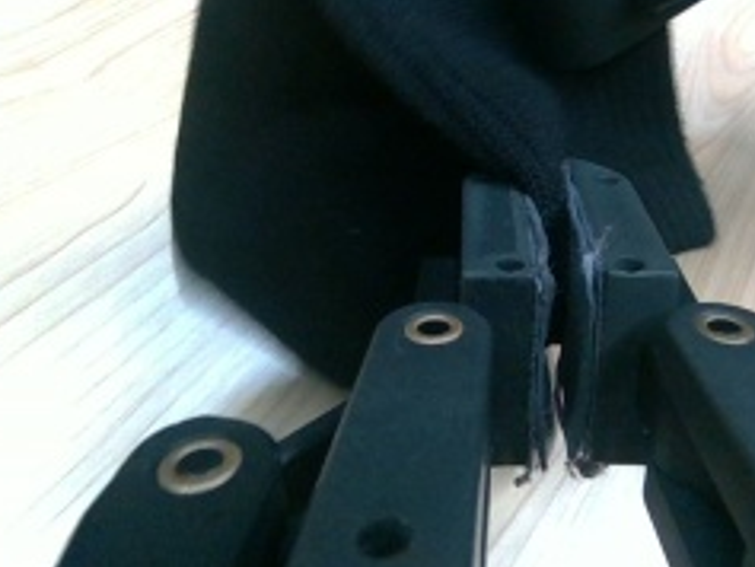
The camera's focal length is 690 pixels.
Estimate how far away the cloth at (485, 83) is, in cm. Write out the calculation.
True span ≈ 9.6 cm
Endpoints: (184, 118), (668, 63)
Span in the image = √((668 − 184)² + (118 − 63)²) = 487 px
Distance = focal length × true span / span in the image = 690 × 9.6 / 487 = 13.6 cm
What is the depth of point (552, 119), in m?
0.122
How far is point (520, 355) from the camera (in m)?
0.080
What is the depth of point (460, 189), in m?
0.128
